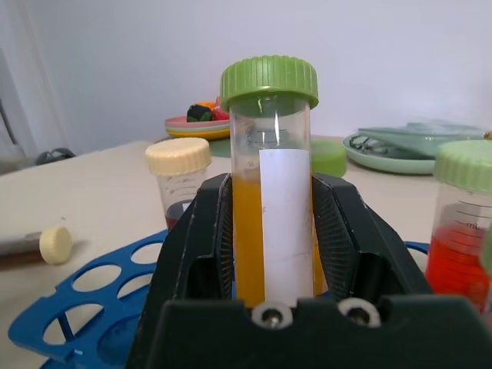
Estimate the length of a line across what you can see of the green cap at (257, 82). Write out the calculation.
Actual size ≈ 3.1 cm
Opposite edges: (220, 84), (316, 81)
Size in the image = √((316 − 220)² + (84 − 81)²) = 96 px
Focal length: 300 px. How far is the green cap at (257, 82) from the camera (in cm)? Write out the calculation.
Distance from the camera = focal length × actual size / size in the image = 300 × 3.1 / 96 = 9.7 cm
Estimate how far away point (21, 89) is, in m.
1.115
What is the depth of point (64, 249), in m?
0.269
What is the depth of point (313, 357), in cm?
4.9
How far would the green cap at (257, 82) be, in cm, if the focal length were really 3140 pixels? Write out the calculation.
Distance from the camera = focal length × actual size / size in the image = 3140 × 3.1 / 96 = 101.4 cm
